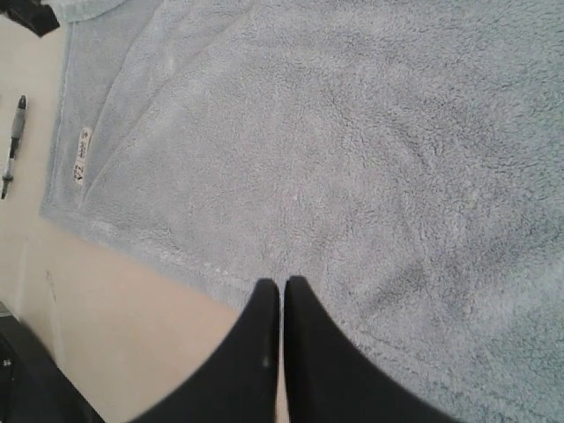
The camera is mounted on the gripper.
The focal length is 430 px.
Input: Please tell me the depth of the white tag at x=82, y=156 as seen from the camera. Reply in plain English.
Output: The range from the camera to the white tag at x=82, y=156 is 42.9 cm.
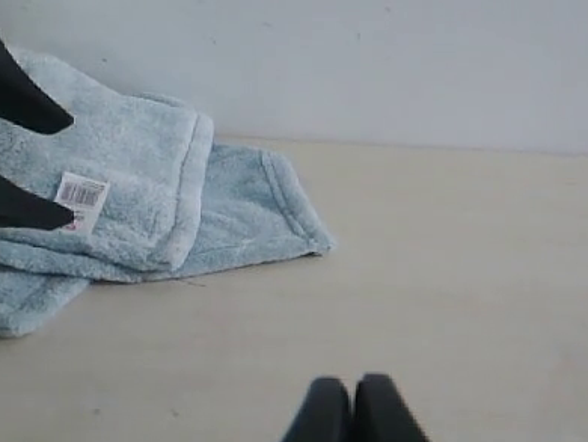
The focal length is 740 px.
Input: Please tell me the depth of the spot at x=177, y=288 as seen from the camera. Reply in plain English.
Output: The range from the camera to the spot at x=177, y=288 is 48.6 cm.
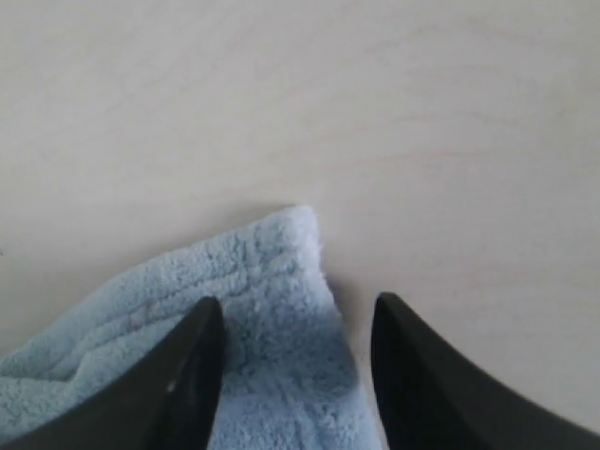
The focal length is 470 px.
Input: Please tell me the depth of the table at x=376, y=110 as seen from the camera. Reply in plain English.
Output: The range from the camera to the table at x=376, y=110 is 11.5 cm.
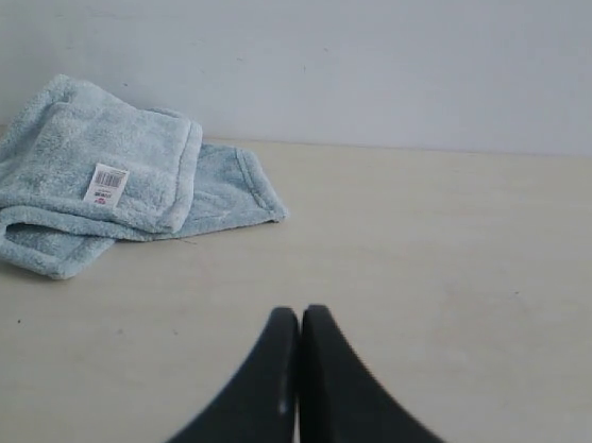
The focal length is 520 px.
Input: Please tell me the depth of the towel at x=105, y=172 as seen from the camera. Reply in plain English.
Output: The range from the camera to the towel at x=105, y=172 is 48.7 cm.
